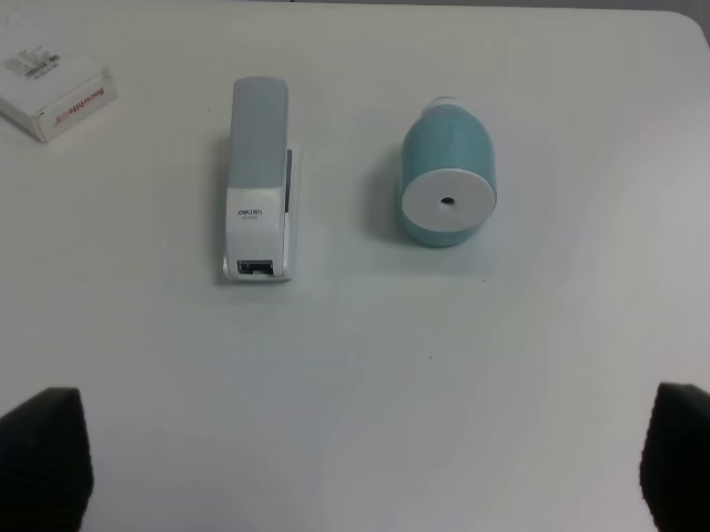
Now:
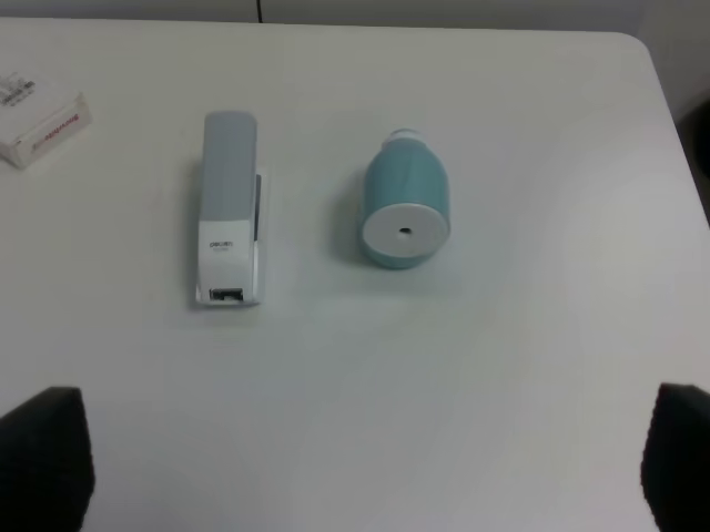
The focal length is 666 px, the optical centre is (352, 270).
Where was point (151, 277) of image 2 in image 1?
[176, 253]
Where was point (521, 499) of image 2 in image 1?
[578, 491]
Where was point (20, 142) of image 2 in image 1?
[43, 113]
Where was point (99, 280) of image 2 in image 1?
[121, 256]
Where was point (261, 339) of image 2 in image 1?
[291, 318]
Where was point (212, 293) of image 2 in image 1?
[240, 265]
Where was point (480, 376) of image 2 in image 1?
[529, 359]
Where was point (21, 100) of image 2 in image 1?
[45, 73]
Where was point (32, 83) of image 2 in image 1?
[57, 57]
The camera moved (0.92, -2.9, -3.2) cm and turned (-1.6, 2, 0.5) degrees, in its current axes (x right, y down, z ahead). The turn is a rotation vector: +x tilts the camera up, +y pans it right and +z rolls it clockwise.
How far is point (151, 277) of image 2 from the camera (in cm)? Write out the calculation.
Same point in image 1: (176, 253)
Lens distortion: small
Without the rotation = (176, 253) rotated by (1.6, -2, -0.5) degrees = (150, 236)
Parallax in y = 236 − 277 = -41 px
Pixels from centre = 236 − 270 = -34 px
Depth = (focal length × move down − pixels from centre × move ahead) / parallax = (666 × (-2.9) − (-34) × (-3.2)) / (-41) = (-1931.4 − 108.8) / (-41) = -2040.2 / (-41) = 49.8 cm
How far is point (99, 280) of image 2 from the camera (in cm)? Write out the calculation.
Same point in image 1: (121, 256)
Lens distortion: small
Without the rotation = (121, 256) rotated by (1.6, -2, -0.5) degrees = (94, 239)
Parallax in y = 239 − 280 = -41 px
Pixels from centre = 239 − 270 = -31 px
Depth = (focal length × move down − pixels from centre × move ahead) / parallax = (666 × (-2.9) − (-31) × (-3.2)) / (-41) = (-1931.4 − 99.2) / (-41) = -2030.6 / (-41) = 49.5 cm
